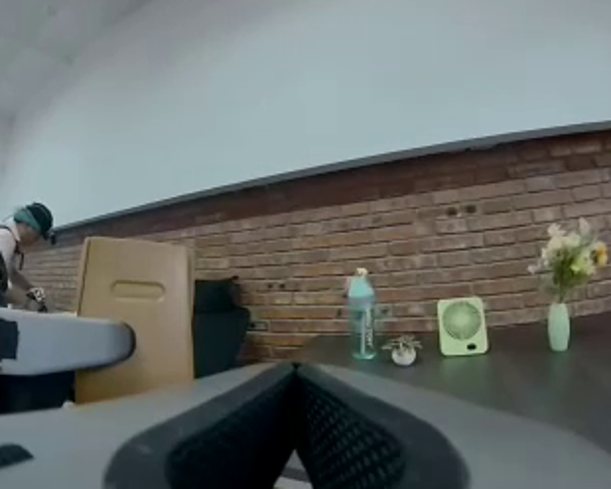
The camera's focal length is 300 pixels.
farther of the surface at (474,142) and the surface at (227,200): The surface at (227,200)
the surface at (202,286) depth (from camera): 1.28 metres
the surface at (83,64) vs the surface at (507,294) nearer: The surface at (507,294)
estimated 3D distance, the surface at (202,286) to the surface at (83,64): 2.40 metres
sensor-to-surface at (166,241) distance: 1.57 metres
